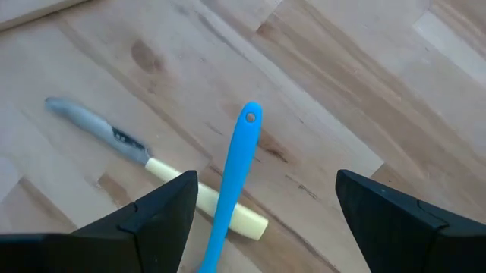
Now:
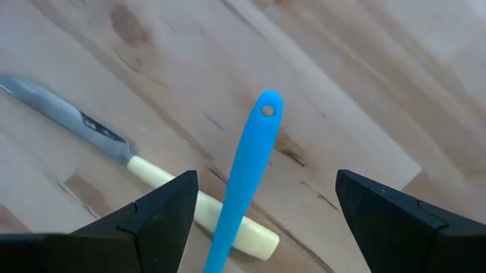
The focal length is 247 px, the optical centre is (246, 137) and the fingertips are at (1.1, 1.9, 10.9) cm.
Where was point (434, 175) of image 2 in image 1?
[395, 167]
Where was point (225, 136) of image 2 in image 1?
[221, 139]
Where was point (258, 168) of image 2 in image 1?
[246, 165]
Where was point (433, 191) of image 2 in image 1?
[395, 180]
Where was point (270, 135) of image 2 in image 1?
[253, 136]
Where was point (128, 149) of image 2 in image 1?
[146, 152]
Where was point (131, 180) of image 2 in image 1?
[148, 178]
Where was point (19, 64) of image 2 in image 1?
[61, 89]
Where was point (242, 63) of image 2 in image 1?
[232, 81]
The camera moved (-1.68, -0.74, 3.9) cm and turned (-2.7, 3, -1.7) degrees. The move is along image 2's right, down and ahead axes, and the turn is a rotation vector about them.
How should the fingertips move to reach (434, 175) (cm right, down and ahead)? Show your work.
Same point in image 1: (395, 167)
Lens distortion: small
With the camera's turn undone = (395, 167) rotated by (2.7, -3, 1.7) degrees = (376, 159)
Disparity in x = 376 - 434 = -58 px
Pixels from centre = 376 - 246 = 130 px
Depth = (focal length * move right - pixels from centre * move ahead) / disparity = (247 * (-1.68) - 130 * 3.9) / (-58) = (-414.96 - 507) / (-58) = -921.96 / (-58) = 15.9 cm
Right of the camera ~ 12.3 cm
Down from the camera ~ 2.5 cm
From the fingertips = (right, down, depth) - fingertips = (12.3, 2.5, 15.9) - (1.1, 1.9, 10.9) = (11.2, 0.6, 5.0) cm
If I closed now, would that point be between the fingertips? no
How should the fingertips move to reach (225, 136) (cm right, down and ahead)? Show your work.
Same point in image 1: (221, 139)
Lens distortion: small
With the camera's turn undone = (221, 139) rotated by (2.7, -3, 1.7) degrees = (208, 126)
Disparity in x = 208 - 225 = -17 px
Pixels from centre = 208 - 246 = -38 px
Depth = (focal length * move right - pixels from centre * move ahead) / disparity = (247 * (-1.68) - (-38) * 3.9) / (-17) = (-414.96 - (-148.2)) / (-17) = -266.76 / (-17) = 15.7 cm
Right of the camera = (x - centre x) * depth / focal length = (225 - 246) * 15.7 / 247 = -1.3 cm
Down from the camera = (y - centre y) * depth / focal length = (136 - 137) * 15.7 / 247 = -0.1 cm
From the fingertips = (right, down, depth) - fingertips = (-1.3, -0.1, 15.7) - (1.1, 1.9, 10.9) = (-2.4, -2.0, 4.8) cm
If I closed now, would that point be between the fingertips? no
